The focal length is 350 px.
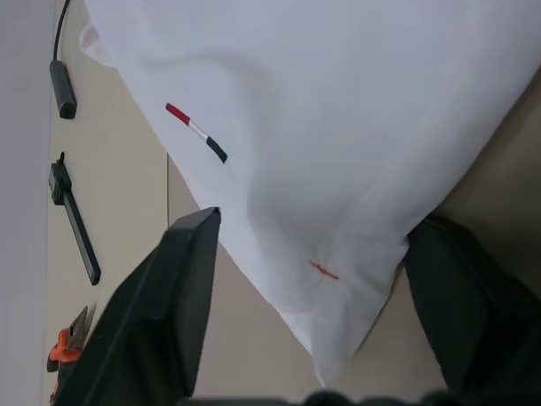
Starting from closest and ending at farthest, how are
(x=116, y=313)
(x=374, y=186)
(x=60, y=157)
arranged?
1. (x=116, y=313)
2. (x=374, y=186)
3. (x=60, y=157)

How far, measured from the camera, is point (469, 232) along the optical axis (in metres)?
0.08

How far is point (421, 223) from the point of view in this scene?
0.280 ft

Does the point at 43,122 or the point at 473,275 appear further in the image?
the point at 43,122

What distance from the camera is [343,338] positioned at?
0.10 meters

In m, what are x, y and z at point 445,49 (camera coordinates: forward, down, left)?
(0.090, -0.040, -0.045)

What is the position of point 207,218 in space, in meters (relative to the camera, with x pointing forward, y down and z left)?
(0.088, 0.004, 0.016)

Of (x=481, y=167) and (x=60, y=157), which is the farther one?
(x=60, y=157)

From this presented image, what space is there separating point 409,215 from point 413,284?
0.02 meters

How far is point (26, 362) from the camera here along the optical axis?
469 mm

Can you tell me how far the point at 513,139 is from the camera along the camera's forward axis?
81 mm

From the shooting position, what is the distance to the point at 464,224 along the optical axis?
0.08 meters

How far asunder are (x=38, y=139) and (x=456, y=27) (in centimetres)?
55.8

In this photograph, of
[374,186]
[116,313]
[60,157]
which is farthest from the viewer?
[60,157]

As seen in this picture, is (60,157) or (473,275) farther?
(60,157)

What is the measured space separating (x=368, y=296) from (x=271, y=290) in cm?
3.4

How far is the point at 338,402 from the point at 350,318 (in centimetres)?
4.4

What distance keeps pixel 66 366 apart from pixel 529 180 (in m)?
0.38

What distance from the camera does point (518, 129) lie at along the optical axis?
0.266ft

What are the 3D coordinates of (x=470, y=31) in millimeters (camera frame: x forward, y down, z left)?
(87, -43, -50)

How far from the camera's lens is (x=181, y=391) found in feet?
0.24

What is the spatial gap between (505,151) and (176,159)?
0.14 metres

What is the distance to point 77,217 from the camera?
354mm
